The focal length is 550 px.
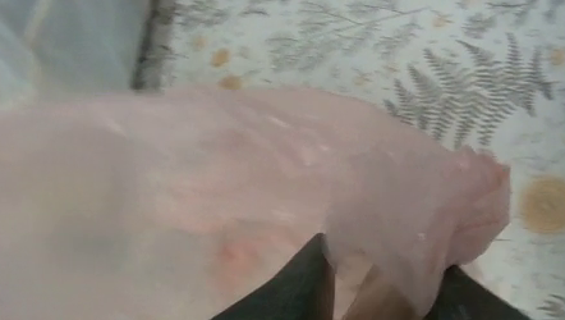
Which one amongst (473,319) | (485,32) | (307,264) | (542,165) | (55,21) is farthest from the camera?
(55,21)

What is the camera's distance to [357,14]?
0.525 meters

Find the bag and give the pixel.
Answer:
[147, 210]

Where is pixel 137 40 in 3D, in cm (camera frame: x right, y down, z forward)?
(-14.5, -12.2, 60.2)

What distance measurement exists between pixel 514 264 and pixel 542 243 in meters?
0.026

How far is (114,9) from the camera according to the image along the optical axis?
55.8 cm

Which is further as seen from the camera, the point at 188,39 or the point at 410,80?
the point at 188,39

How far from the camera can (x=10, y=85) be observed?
476 millimetres

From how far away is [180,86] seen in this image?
617mm

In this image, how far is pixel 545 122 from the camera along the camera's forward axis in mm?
410

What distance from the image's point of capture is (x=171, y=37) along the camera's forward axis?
0.643m

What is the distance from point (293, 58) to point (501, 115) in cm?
21.5

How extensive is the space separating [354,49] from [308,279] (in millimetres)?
435

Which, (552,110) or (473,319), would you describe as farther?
(552,110)

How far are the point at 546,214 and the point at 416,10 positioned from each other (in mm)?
218

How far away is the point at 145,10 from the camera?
0.611 m

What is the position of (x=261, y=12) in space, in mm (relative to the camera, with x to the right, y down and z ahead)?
(-19, -152, 587)

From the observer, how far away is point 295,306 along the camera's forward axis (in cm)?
9.3
